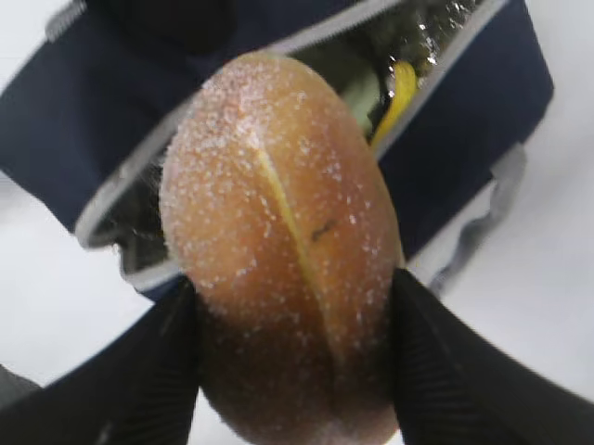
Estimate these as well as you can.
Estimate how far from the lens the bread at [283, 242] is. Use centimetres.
Approx. 9.4 cm
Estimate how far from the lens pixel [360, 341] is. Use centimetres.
Approx. 10.0 cm
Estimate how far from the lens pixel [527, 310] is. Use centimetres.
Approx. 32.9 cm
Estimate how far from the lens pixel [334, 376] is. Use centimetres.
Approx. 10.0 cm
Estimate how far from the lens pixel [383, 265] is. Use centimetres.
Approx. 10.5 cm
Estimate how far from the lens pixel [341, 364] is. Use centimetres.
Approx. 9.9 cm
